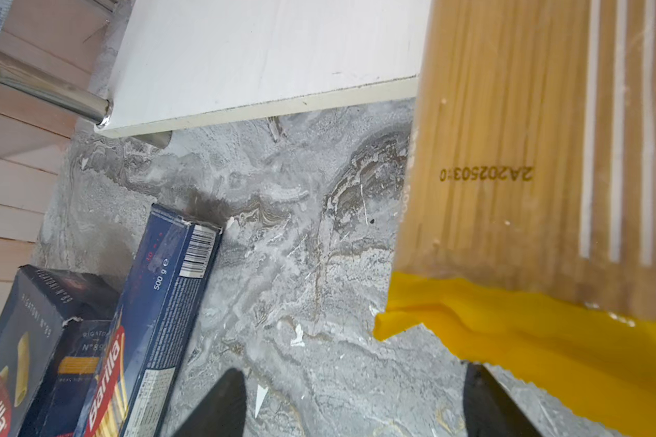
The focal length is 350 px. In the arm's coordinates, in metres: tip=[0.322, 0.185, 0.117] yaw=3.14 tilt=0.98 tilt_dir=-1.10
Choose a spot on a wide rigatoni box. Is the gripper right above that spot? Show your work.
Wide rigatoni box: pixel (0, 368)
Where the gripper would land: (460, 358)
Offset right in the picture ≈ -0.405 m
Offset up in the picture ≈ -0.017 m
Picture right, in the arm's axes = (cos(yaw), sin(yaw)) = (cos(3.14), sin(3.14)) = (-1.000, 0.002)
Picture up, in the arm's axes = (-sin(yaw), cos(yaw)) = (-0.002, -1.000)
Move = offset right · picture right + offset up · picture up = -0.405 · (-1.000, 0.002) + (-0.017) · (-0.002, -1.000) = (0.405, 0.016) m
New position = tip + move = (0.322, 0.185) + (0.405, 0.016) = (0.727, 0.201) m
Length of the move = √(0.405² + 0.016²) = 0.405 m
Lined up (within 0.02 m)? 0.405 ≥ 0.02, so no
